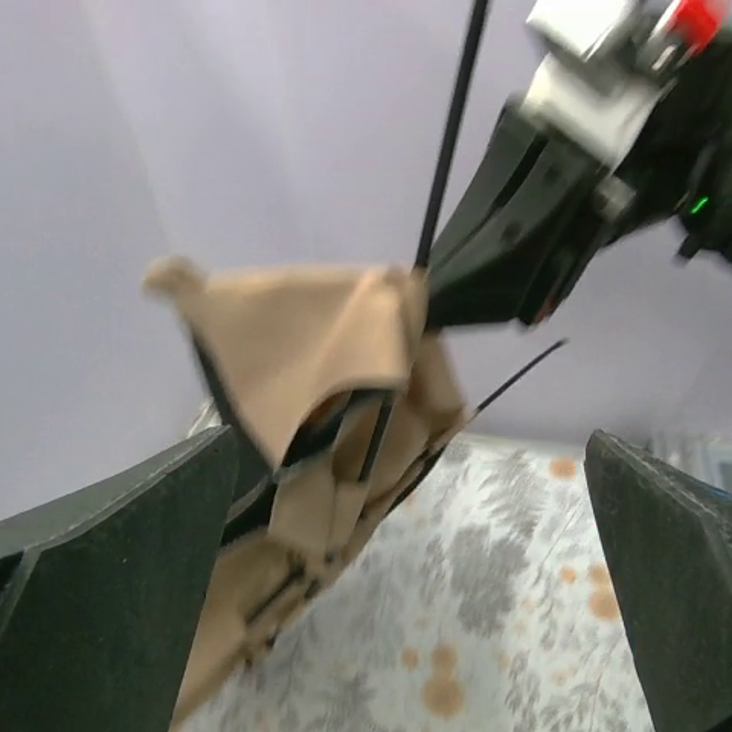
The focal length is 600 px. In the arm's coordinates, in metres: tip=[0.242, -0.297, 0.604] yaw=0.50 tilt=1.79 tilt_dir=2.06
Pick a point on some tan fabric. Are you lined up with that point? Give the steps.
Tan fabric: pixel (295, 336)
Where the gripper would land if lowered straight down: below the picture
Error right in the picture ~ -0.061 m
Error up in the picture ~ 0.127 m
Picture right, in the arm's axes = (cos(yaw), sin(yaw)) = (cos(0.50), sin(0.50)) = (0.878, 0.479)
Picture up, in the arm's axes = (-sin(yaw), cos(yaw)) = (-0.479, 0.878)
Move = error right * picture right + error up * picture up = -0.061 * (0.878, 0.479) + 0.127 * (-0.479, 0.878) = (-0.114, 0.082) m
Goal = tip + move = (0.242, -0.297) + (-0.114, 0.082) = (0.128, -0.215) m
Length of the move = sqrt((-0.114)**2 + 0.082**2) = 0.140 m
Lined up (within 0.02 m)? 0.140 >= 0.02, so no
